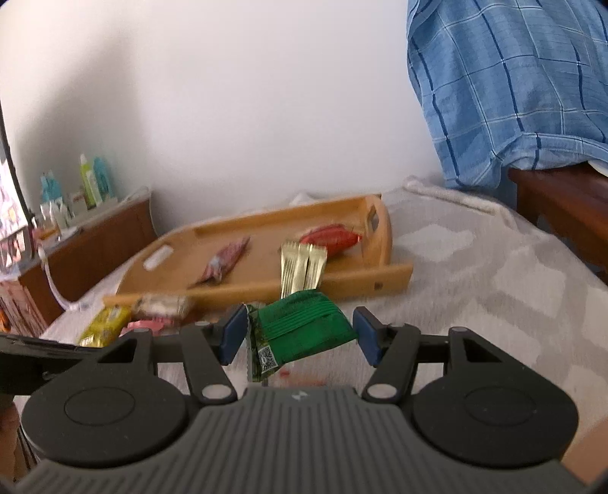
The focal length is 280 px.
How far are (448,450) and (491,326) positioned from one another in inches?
7.24

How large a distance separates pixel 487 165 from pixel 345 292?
0.421 metres

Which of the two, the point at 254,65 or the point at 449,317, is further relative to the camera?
the point at 254,65

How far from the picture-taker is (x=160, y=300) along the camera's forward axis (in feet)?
0.847

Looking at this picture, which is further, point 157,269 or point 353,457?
point 157,269

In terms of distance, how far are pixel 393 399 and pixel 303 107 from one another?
2.240ft

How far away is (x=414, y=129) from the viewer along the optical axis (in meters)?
0.596

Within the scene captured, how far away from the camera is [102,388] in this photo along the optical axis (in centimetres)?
4.8

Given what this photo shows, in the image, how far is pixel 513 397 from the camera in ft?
0.143

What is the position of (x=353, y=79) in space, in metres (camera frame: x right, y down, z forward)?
(0.124, -0.381, 0.580)

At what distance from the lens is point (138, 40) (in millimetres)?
605

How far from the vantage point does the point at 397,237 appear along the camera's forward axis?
0.344 meters

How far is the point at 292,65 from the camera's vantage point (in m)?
0.594

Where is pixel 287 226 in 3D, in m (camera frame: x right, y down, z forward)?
(-0.022, -0.025, 0.449)

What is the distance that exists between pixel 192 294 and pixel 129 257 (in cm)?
53.7

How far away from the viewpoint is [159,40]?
0.602m

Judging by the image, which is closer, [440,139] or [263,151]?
[440,139]

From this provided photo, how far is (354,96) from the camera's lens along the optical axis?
1.961 ft

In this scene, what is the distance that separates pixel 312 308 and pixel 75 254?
635 mm

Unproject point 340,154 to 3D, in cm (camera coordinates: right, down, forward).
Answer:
(9.6, -21.2, 66.3)

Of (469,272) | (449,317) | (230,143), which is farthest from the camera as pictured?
(230,143)

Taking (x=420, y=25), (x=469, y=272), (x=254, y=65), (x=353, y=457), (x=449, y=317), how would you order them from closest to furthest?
(x=353, y=457) → (x=449, y=317) → (x=469, y=272) → (x=420, y=25) → (x=254, y=65)

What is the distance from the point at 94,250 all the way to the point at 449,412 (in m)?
0.737
